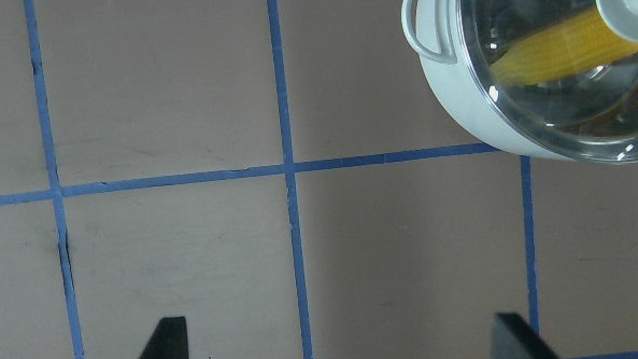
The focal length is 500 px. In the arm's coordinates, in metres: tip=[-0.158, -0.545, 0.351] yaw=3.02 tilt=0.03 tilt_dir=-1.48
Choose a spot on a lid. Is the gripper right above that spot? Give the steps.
Lid: at (548, 0)
Spot straight below the gripper: (311, 179)
Gap right in the picture ~ 0.216 m
Gap up in the picture ~ 0.165 m
Picture right, in the arm's axes = (cos(yaw), sin(yaw)) = (cos(3.02), sin(3.02)) = (-0.993, 0.121)
Picture up, in the arm's axes = (-sin(yaw), cos(yaw)) = (-0.121, -0.993)
Move = gap right * picture right + gap up * picture up = 0.216 * (-0.993, 0.121) + 0.165 * (-0.121, -0.993) = (-0.234, -0.138) m
Target = tip + move = (-0.158, -0.545) + (-0.234, -0.138) = (-0.392, -0.683) m
Distance to move = sqrt((-0.234)**2 + (-0.138)**2) = 0.272 m
Lined up (within 0.02 m)? 0.272 >= 0.02, so no
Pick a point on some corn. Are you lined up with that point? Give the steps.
Corn: at (579, 43)
Spot straight below the gripper: (311, 179)
Gap right in the picture ~ 0.220 m
Gap up in the picture ~ 0.122 m
Picture right, in the arm's axes = (cos(yaw), sin(yaw)) = (cos(3.02), sin(3.02)) = (-0.993, 0.121)
Picture up, in the arm's axes = (-sin(yaw), cos(yaw)) = (-0.121, -0.993)
Move = gap right * picture right + gap up * picture up = 0.220 * (-0.993, 0.121) + 0.122 * (-0.121, -0.993) = (-0.233, -0.095) m
Target = tip + move = (-0.158, -0.545) + (-0.233, -0.095) = (-0.391, -0.640) m
Distance to move = sqrt((-0.233)**2 + (-0.095)**2) = 0.252 m
Lined up (within 0.02 m)? 0.252 >= 0.02, so no
